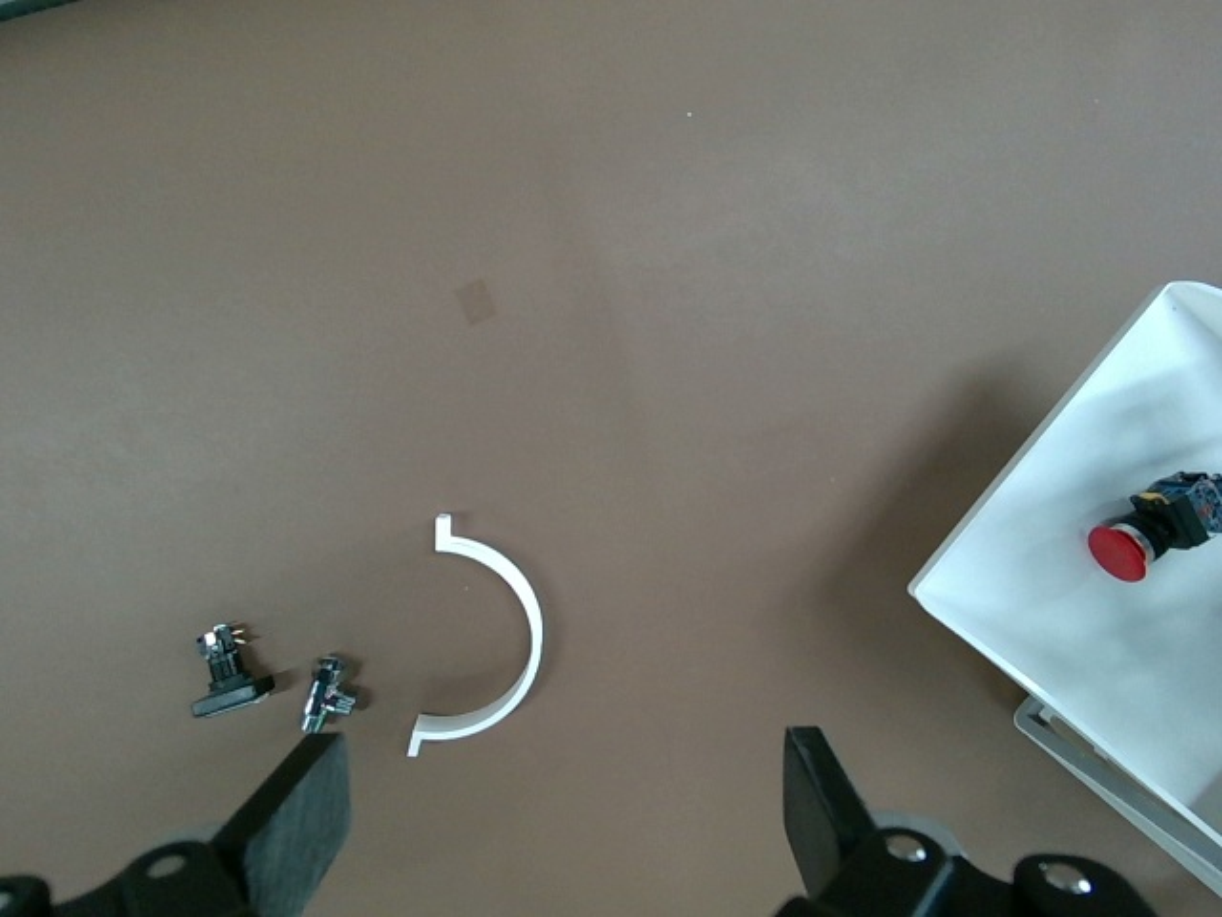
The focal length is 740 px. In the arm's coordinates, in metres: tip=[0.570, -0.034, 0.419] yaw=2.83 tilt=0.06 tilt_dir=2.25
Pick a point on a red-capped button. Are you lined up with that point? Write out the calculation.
Red-capped button: at (1117, 553)
Where the gripper would land: (577, 480)
Gap right in the image ≈ 0.330 m
Gap up in the image ≈ -0.031 m
Image right, in the arm's axes = (cos(yaw), sin(yaw)) = (cos(2.83), sin(2.83)) = (-0.952, 0.307)
Image up, in the arm's axes = (-sin(yaw), cos(yaw)) = (-0.307, -0.952)
Move = gap right * image right + gap up * image up = 0.330 * (-0.952, 0.307) + (-0.031) * (-0.307, -0.952) = (-0.305, 0.131) m
New position = tip + move = (0.570, -0.034) + (-0.305, 0.131) = (0.265, 0.097) m
Length of the move = sqrt((-0.305)^2 + 0.131^2) = 0.332 m
Lined up (within 0.02 m)? 0.332 >= 0.02, so no
